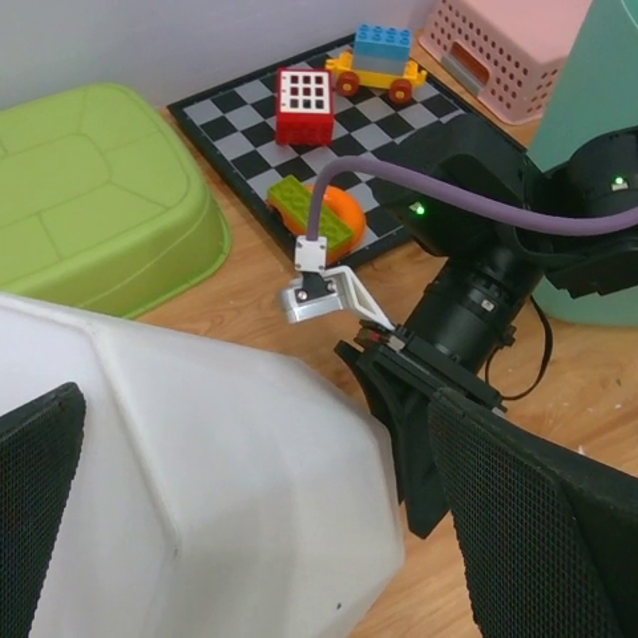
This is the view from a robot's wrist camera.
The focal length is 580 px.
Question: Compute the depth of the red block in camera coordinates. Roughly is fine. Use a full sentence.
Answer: Measured from the camera, the red block is 65 cm away.

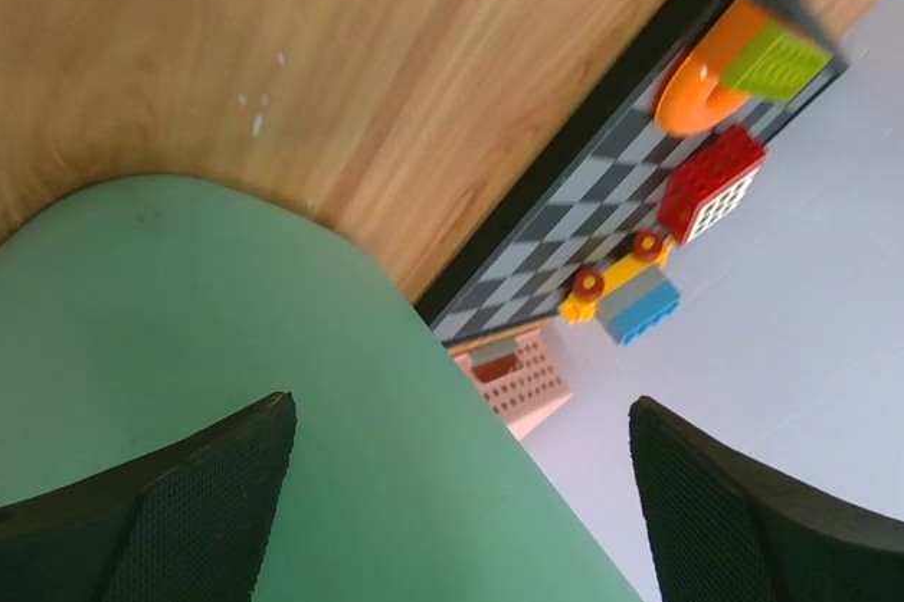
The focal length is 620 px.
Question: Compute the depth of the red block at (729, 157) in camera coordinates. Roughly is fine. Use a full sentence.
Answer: Measured from the camera, the red block at (729, 157) is 45 cm away.

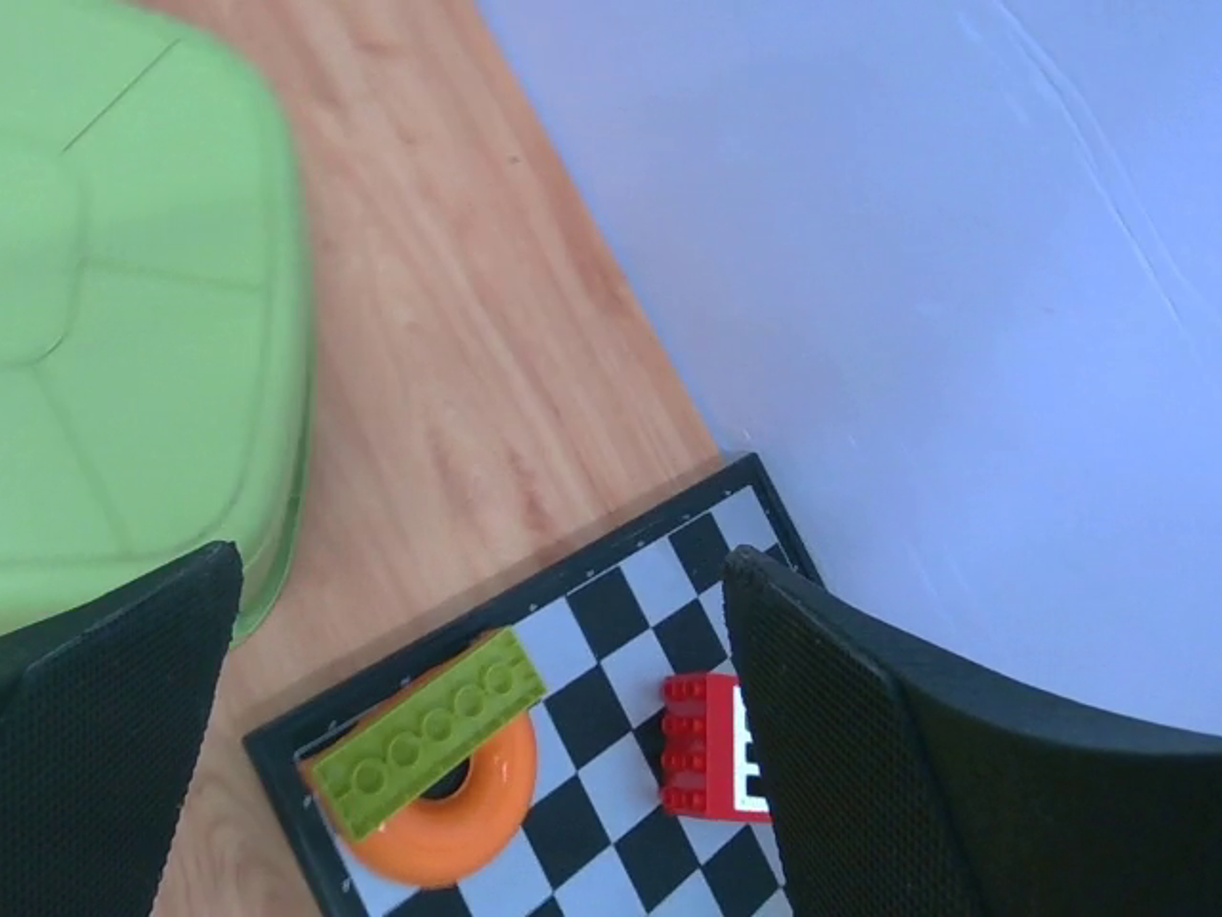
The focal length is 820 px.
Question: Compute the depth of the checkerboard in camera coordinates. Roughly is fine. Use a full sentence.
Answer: Measured from the camera, the checkerboard is 40 cm away.

